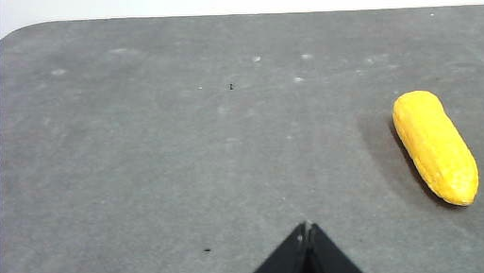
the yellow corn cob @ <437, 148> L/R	Right.
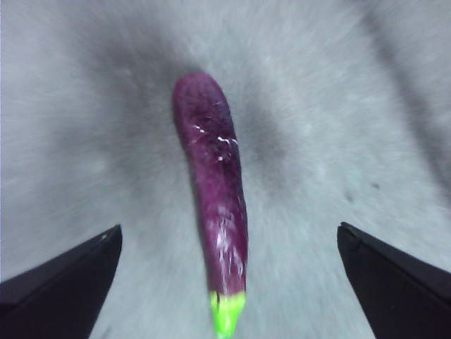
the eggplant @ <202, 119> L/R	Left.
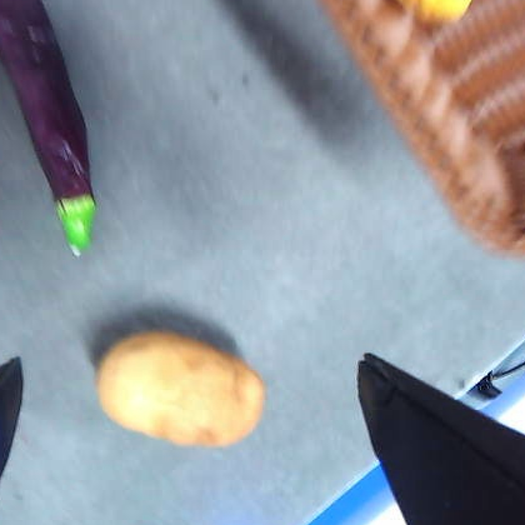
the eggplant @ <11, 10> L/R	Left.
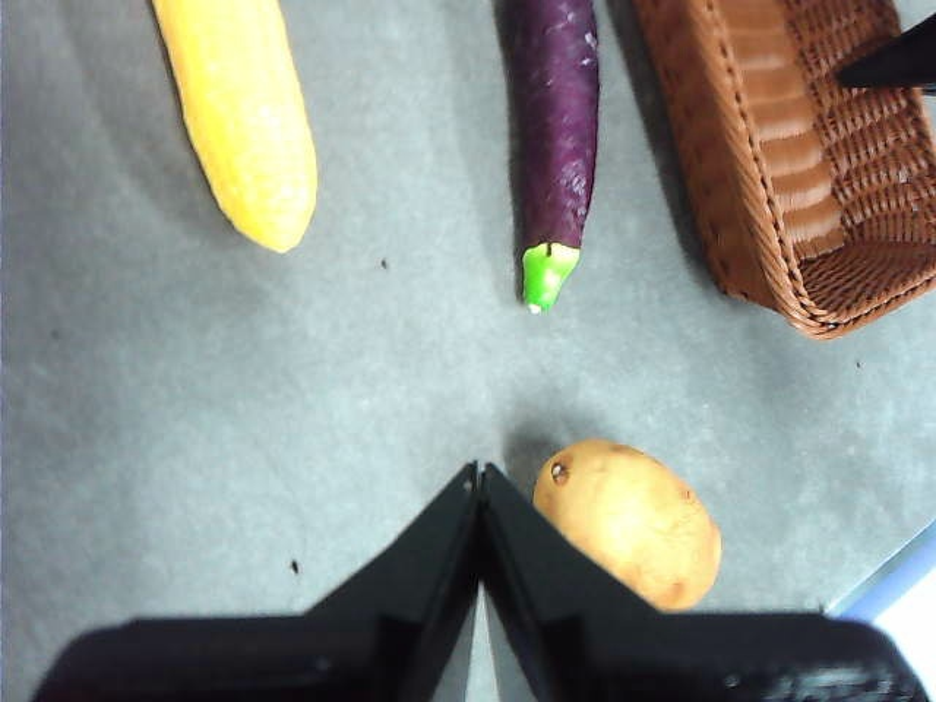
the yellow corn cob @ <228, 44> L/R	Left.
